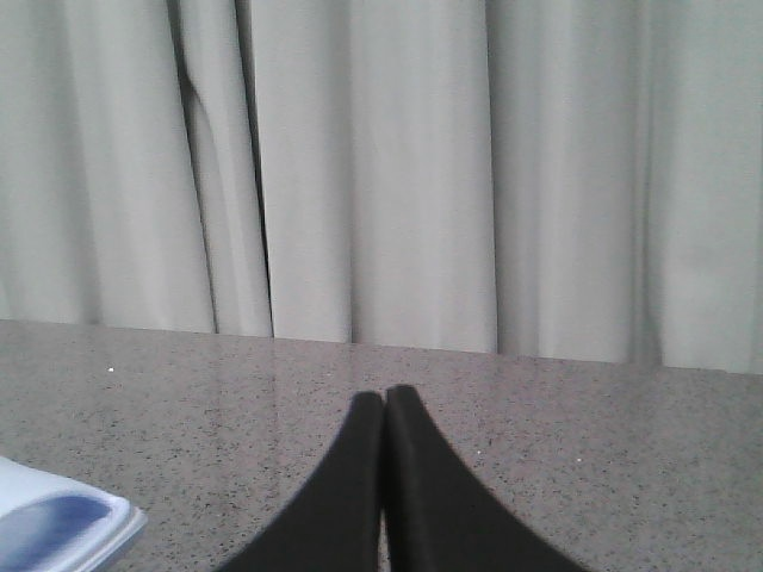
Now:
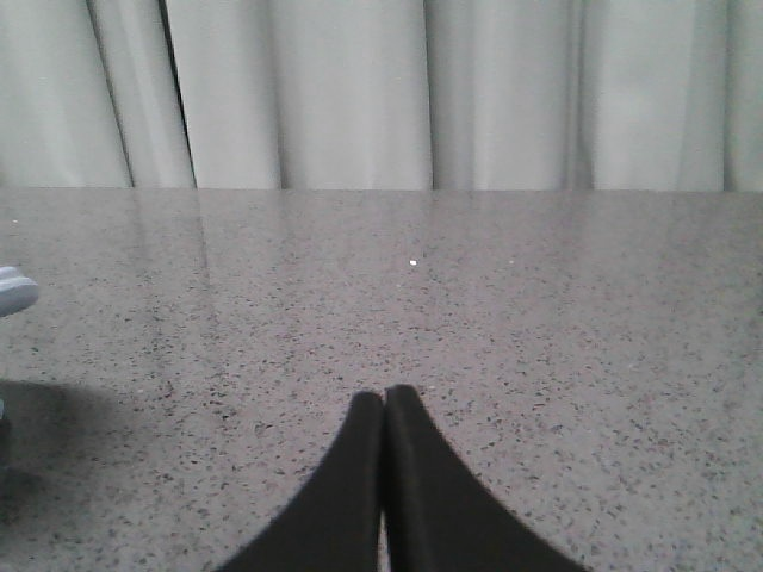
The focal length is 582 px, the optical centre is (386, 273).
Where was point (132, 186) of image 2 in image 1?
[216, 332]
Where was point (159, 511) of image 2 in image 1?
out of view
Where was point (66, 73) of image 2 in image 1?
[171, 232]
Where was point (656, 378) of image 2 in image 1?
out of view
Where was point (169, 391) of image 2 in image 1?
out of view
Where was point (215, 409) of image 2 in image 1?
out of view
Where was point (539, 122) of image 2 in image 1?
[605, 297]
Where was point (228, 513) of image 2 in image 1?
out of view
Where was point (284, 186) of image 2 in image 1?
[354, 340]
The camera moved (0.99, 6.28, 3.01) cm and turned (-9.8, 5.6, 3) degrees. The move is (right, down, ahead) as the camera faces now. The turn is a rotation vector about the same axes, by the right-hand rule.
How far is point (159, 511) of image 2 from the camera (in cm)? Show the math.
Match in image 1: out of view, so can't triangulate
Estimated depth: about 21.9 cm
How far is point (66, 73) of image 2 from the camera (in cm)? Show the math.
Match in image 1: (171, 232)
Lens distortion: small
Without the rotation = (171, 232) rotated by (9.8, -5.6, -3) degrees = (92, 139)
Shift in y = 139 - 73 = 66 px
Pixels from centre = 139 - 273 = -134 px
Depth = (focal length * move down - pixels from centre * move ahead) / shift = (582 * 6.28 - (-134) * 3.01) / 66 = (3654.96 - (-403.34)) / 66 = 4058.3 / 66 = 61.5 cm
